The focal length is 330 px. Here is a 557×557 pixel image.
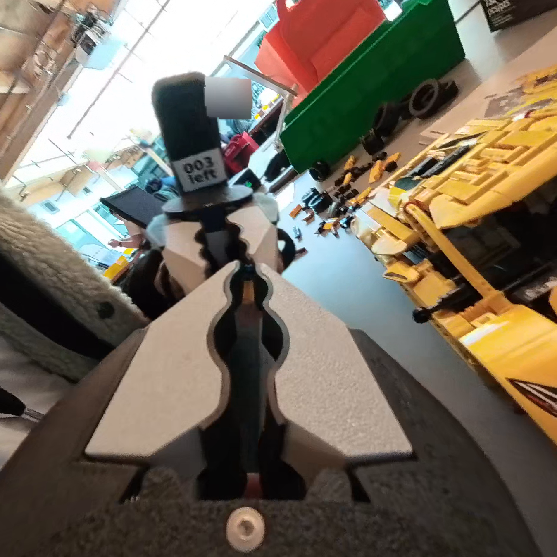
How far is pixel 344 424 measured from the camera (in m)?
0.068

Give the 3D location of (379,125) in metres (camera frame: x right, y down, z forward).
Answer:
(0.138, -0.210, 0.495)

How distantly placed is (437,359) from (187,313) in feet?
0.486

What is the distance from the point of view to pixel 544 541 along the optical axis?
11.1cm

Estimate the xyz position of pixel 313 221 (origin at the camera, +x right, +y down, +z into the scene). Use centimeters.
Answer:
(4.7, -7.7, 48.0)

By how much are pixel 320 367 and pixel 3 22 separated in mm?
5308

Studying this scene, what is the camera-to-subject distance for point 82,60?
150.83 inches

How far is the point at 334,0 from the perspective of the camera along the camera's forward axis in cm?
98.0

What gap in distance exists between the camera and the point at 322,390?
76mm

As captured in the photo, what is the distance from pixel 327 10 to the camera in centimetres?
98.3

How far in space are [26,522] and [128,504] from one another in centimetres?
1.8

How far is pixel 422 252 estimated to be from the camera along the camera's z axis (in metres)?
0.225

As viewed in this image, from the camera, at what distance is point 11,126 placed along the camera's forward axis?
444.1 centimetres

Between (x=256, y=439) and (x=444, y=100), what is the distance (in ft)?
1.487

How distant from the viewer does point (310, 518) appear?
0.160 feet

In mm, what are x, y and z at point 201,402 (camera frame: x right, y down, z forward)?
(-17, 28, 71)

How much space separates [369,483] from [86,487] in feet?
0.164
